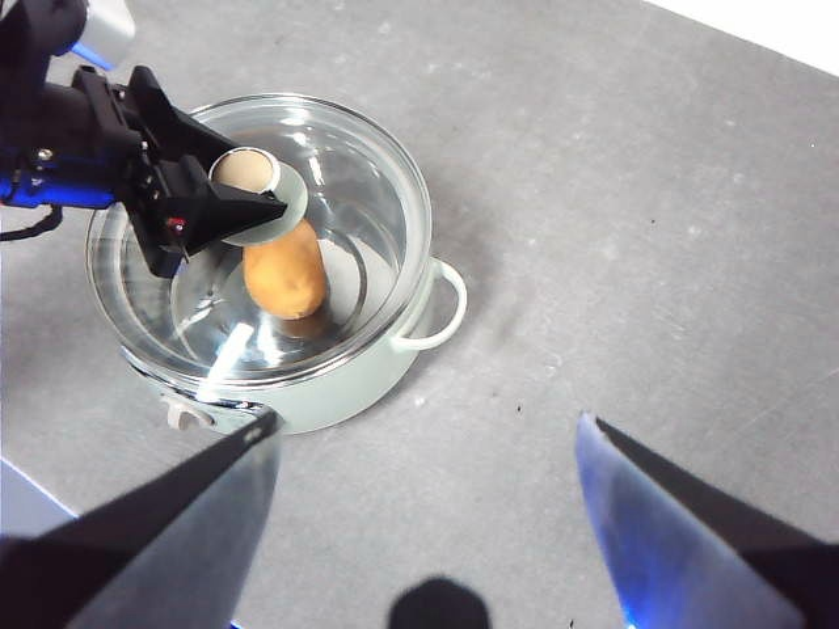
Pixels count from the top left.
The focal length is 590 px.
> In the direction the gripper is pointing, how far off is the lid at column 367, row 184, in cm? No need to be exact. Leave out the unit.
36
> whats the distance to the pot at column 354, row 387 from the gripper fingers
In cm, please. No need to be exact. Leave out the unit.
29
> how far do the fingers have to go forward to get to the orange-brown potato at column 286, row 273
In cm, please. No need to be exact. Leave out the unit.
31
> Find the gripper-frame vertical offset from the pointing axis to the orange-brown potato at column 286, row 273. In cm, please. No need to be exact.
6 down
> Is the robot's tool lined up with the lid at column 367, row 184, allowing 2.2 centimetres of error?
No
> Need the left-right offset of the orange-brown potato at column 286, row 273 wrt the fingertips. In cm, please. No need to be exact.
11 to the left
